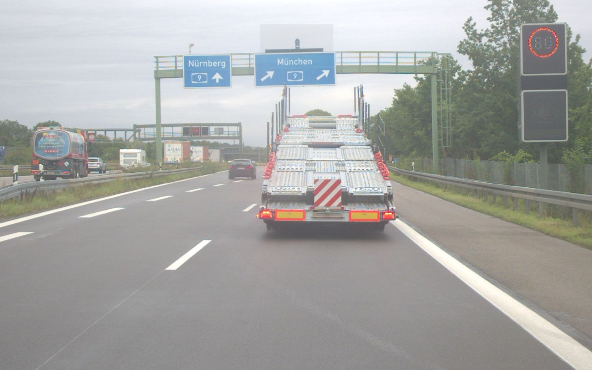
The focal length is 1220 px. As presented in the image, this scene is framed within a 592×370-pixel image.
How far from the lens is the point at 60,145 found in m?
76.4

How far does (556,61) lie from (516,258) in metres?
19.6

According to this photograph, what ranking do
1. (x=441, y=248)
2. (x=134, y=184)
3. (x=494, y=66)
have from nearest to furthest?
(x=441, y=248), (x=134, y=184), (x=494, y=66)

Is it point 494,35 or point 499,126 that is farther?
point 499,126

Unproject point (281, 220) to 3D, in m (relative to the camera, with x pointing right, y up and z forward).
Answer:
(-0.26, -0.63, 21.78)

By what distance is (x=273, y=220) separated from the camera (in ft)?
71.5

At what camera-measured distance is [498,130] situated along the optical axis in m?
76.6

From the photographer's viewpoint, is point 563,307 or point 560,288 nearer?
point 563,307

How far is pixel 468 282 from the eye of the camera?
50.3 ft

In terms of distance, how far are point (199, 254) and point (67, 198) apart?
63.6 ft

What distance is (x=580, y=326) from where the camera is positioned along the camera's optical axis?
11377mm

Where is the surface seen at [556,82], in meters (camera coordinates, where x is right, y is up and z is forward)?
(8.02, 3.14, 37.52)

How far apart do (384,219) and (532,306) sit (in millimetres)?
8989

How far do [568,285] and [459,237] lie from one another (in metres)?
8.64

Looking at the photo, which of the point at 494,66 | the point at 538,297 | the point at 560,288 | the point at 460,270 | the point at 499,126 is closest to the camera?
the point at 538,297

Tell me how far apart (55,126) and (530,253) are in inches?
2338

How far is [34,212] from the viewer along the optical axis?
105 ft

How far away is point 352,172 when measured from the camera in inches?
993

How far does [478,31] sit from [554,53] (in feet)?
104

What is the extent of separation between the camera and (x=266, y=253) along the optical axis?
766 inches

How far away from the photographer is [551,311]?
12569 mm

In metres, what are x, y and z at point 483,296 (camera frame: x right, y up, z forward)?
(2.14, -1.26, 13.92)

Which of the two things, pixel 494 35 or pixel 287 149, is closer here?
pixel 287 149
